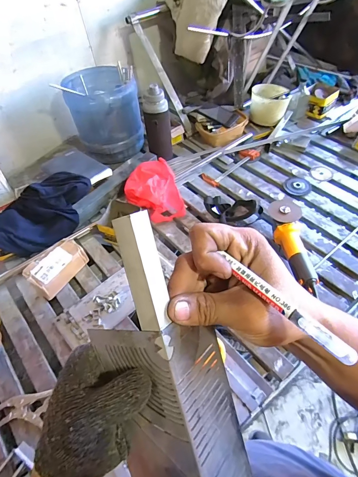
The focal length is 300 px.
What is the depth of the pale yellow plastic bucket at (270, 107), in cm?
128.5
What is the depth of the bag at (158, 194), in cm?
105.0
